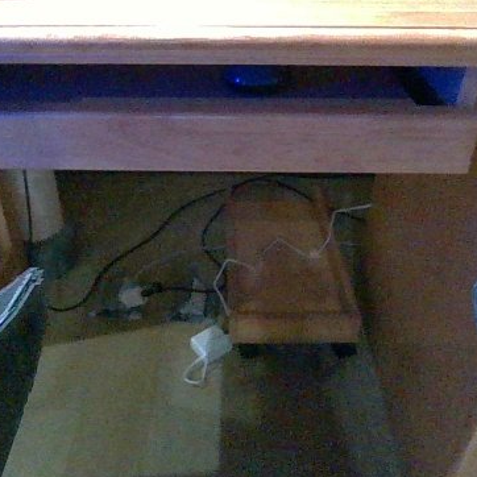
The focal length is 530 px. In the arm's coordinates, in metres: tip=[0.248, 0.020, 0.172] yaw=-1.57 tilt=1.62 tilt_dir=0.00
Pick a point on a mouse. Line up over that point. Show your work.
Mouse: pixel (256, 78)
Where the gripper would land: (254, 398)
Error right in the image ~ 0.020 m
Error up in the image ~ 0.302 m
Image right, in the arm's axes = (cos(yaw), sin(yaw)) = (cos(-1.57), sin(-1.57)) = (0.001, -1.000)
Image up, in the arm's axes = (-sin(yaw), cos(yaw)) = (1.000, 0.001)
Move = error right * image right + error up * image up = 0.020 * (0.001, -1.000) + 0.302 * (1.000, 0.001) = (0.302, -0.020) m
Target = tip + move = (0.248, 0.020) + (0.302, -0.020) = (0.550, 0.000) m
Distance to move = sqrt(0.302**2 + (-0.020)**2) = 0.303 m
Already lined up (within 0.02 m)? 0.303 >= 0.02, so no
